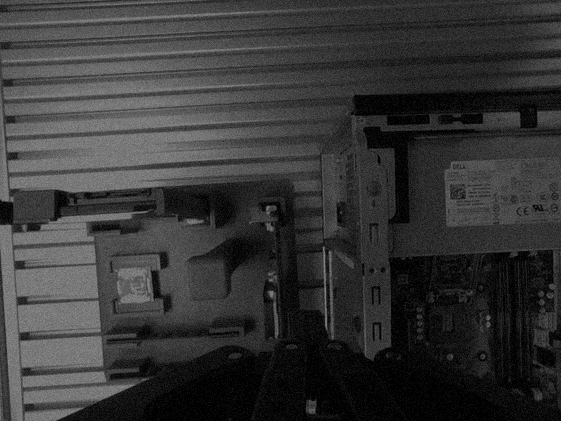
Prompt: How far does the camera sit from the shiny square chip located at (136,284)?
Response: The shiny square chip located at (136,284) sits about 36.0cm away.

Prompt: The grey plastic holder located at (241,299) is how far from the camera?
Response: Looks like 37.2cm.

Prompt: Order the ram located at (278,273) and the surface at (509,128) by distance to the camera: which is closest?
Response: It's the surface at (509,128).

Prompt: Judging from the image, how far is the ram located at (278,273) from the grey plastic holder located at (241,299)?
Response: My estimate is 9.3cm.

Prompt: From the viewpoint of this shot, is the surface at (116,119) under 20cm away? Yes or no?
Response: no

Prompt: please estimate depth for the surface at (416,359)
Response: 10.5cm, roughly.

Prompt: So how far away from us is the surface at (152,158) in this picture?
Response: I'd say 37.7cm.

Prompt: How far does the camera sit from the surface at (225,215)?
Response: Somewhere near 37.1cm.

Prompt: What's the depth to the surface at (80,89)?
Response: 37.6cm from the camera.

